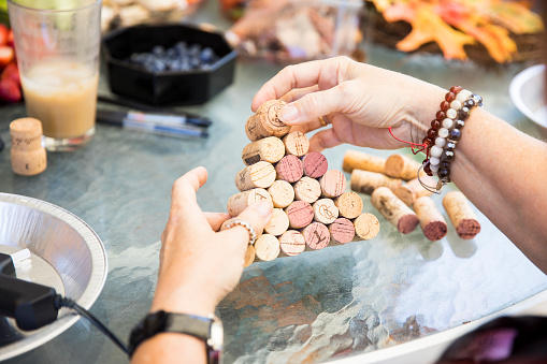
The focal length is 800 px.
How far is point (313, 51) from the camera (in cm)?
94.2
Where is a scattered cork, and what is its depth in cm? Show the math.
Location: (372, 182)
Endpoints: (351, 180), (401, 183)
Size in pixels = sqrt((401 - 351)**2 + (183 - 180)**2) = 50 px
Physical size ~ 4.7 cm
Distance = focal length * physical size / size in pixels = 800 * 4.7 / 50 = 75.2 cm
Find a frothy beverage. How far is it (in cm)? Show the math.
Location: (61, 98)
Endpoints: (39, 64), (85, 133)
Size in pixels = sqrt((85 - 39)**2 + (133 - 64)**2) = 83 px
Physical size ~ 7.8 cm
Distance = focal length * physical size / size in pixels = 800 * 7.8 / 83 = 75.2 cm
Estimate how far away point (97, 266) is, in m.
0.586
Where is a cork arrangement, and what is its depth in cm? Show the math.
Location: (293, 192)
Endpoints: (246, 124), (332, 244)
Size in pixels = sqrt((332 - 246)**2 + (244 - 124)**2) = 148 px
Physical size ~ 11.8 cm
Distance = focal length * physical size / size in pixels = 800 * 11.8 / 148 = 63.8 cm
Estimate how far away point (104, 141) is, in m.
0.796
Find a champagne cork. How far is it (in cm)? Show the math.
Location: (27, 147)
Endpoints: (24, 118), (30, 175)
Size in pixels = sqrt((30 - 24)**2 + (175 - 118)**2) = 57 px
Physical size ~ 5.1 cm
Distance = focal length * physical size / size in pixels = 800 * 5.1 / 57 = 71.6 cm
